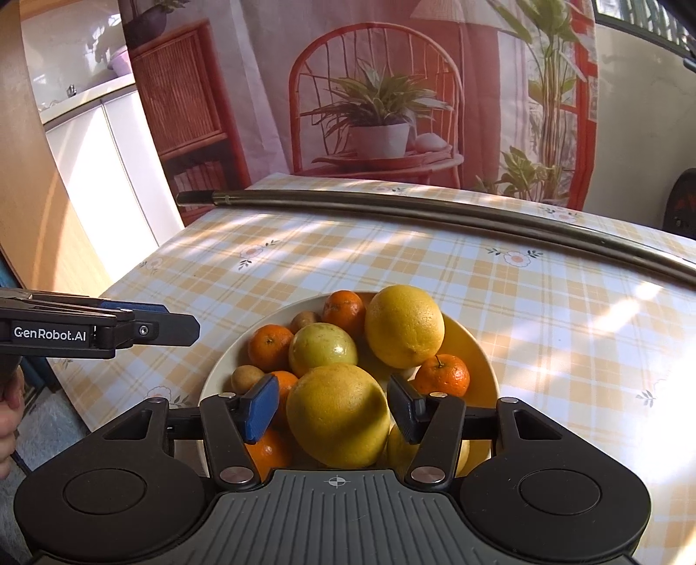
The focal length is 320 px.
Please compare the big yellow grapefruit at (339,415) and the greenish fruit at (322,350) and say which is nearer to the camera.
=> big yellow grapefruit
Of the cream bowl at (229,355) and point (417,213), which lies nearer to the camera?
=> cream bowl at (229,355)
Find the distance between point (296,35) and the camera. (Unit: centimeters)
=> 51.0
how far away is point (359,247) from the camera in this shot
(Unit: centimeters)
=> 37.8
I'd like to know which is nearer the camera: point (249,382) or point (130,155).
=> point (249,382)
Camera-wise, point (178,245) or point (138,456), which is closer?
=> point (138,456)
